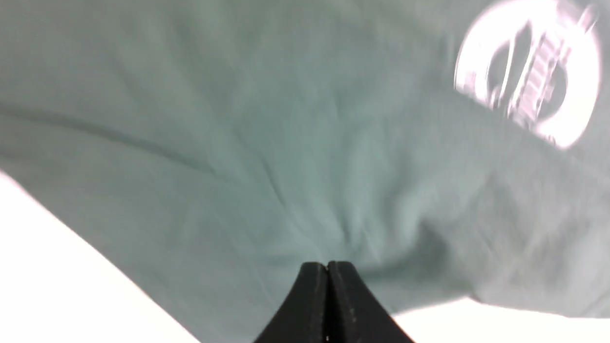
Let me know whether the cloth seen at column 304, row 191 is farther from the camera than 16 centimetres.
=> yes
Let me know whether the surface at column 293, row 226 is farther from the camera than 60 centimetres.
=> no
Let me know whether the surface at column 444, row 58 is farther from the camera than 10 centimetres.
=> yes
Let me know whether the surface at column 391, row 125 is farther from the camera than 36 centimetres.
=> no
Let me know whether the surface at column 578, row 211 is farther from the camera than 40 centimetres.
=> no
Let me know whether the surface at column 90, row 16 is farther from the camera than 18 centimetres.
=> yes
